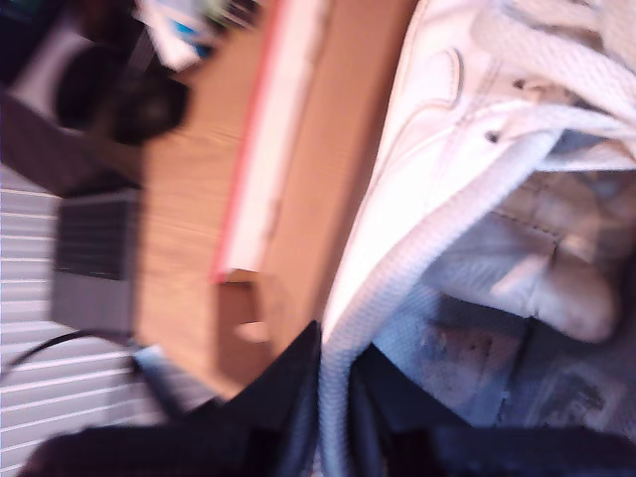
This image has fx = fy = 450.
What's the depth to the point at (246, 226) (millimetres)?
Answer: 495 mm
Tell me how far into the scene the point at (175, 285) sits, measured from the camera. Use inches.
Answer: 23.6 in
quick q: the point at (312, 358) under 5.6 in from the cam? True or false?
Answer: true
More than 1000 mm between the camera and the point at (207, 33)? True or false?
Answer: false
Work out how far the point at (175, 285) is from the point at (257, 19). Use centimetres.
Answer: 34.5 cm
